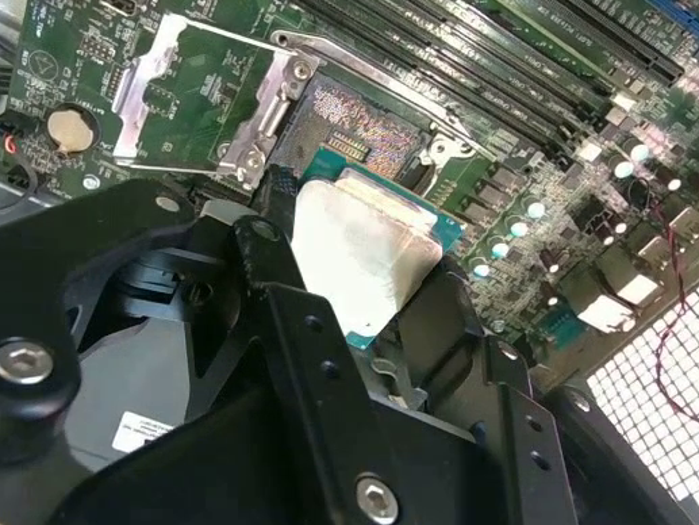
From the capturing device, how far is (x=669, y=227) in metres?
0.252

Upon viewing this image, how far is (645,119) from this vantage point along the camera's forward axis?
0.241 meters

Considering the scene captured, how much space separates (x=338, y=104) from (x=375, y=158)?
0.030 metres

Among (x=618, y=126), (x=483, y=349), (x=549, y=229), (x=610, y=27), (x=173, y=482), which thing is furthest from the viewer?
(x=549, y=229)

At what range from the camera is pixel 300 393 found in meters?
0.071

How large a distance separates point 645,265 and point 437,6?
157mm

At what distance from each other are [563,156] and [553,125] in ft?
0.049

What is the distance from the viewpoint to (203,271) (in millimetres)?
103

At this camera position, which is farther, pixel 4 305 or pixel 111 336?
pixel 111 336

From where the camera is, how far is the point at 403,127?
0.238 meters

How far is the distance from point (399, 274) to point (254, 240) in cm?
5.4

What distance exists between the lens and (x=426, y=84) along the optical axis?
0.229 m

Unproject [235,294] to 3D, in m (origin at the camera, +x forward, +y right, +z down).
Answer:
(0.101, -0.022, 0.006)

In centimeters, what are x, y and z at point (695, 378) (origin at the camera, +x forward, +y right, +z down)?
(23.1, 14.6, 4.9)

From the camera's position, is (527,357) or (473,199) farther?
(527,357)

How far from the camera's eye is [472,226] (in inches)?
10.49

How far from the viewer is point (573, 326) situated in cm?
29.6

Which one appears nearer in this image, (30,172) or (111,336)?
(111,336)

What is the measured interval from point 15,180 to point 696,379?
315mm

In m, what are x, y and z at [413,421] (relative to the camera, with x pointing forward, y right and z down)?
(0.089, 0.010, 0.026)

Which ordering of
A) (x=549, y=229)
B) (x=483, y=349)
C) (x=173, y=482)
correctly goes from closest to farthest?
(x=173, y=482), (x=483, y=349), (x=549, y=229)

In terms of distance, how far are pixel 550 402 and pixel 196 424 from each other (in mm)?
78

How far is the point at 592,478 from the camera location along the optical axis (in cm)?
10.3
